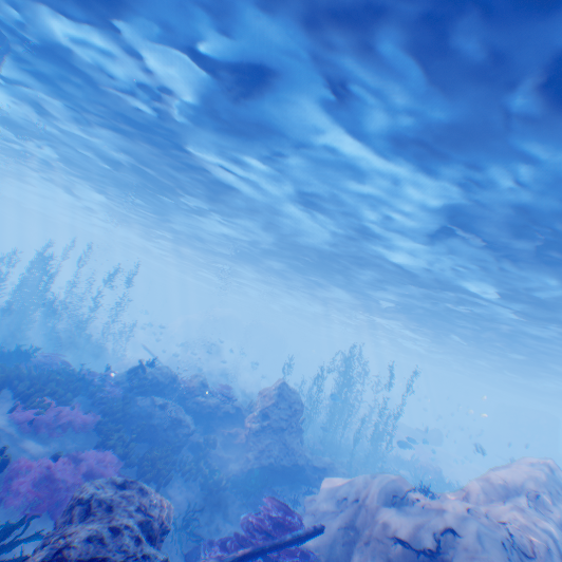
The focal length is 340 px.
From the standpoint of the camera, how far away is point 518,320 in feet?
65.7

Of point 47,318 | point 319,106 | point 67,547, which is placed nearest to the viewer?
point 67,547

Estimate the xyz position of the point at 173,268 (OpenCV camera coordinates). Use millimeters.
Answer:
(-17880, -1922, 57574)

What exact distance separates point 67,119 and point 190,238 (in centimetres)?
1498

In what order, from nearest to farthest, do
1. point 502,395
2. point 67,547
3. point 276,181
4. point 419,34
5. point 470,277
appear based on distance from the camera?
1. point 67,547
2. point 419,34
3. point 276,181
4. point 470,277
5. point 502,395

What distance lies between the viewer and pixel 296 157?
12777 mm

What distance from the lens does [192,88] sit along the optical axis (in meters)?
11.3

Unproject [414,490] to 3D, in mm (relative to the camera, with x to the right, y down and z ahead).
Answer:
(3672, 5759, 8885)

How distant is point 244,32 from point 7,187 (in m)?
45.8

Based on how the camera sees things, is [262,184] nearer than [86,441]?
No

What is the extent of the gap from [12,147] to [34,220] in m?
47.2

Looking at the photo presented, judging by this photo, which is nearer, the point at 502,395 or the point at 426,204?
the point at 426,204

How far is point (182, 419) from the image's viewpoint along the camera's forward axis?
13.2 metres

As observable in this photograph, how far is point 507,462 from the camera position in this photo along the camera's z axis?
11474mm

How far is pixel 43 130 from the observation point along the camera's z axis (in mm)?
19836

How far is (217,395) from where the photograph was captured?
16.3 meters

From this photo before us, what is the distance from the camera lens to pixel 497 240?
12777 millimetres

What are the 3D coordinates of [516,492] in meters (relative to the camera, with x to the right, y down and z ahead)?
(7.23, 6.52, 9.84)

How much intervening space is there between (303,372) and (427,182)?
168 feet

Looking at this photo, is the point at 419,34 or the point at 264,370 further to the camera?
the point at 264,370

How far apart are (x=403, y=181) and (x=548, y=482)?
10.9 metres

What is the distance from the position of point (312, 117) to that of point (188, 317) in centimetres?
4479

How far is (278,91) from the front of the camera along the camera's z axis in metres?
9.96
